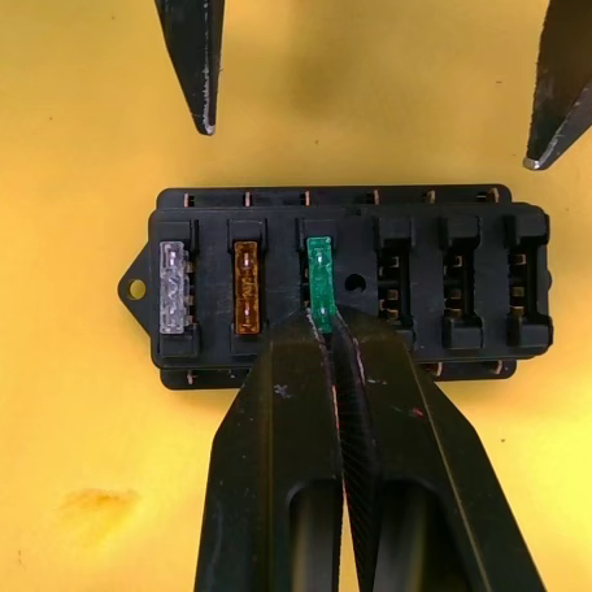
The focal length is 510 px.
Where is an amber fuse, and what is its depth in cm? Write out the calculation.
Location: (248, 287)
Endpoints: (245, 240), (247, 334)
Apparent size = √((247 − 245)² + (334 − 240)²) = 94 px
True size ≈ 2.1 cm
Depth = focal length × true size / apparent size = 510 × 2.1 / 94 = 11.4 cm
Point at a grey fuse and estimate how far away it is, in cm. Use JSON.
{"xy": [172, 287], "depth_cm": 11.1}
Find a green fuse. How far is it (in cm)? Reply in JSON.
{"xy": [317, 282], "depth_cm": 11.2}
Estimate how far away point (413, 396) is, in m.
0.068
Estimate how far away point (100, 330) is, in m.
0.132
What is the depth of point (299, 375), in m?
0.071
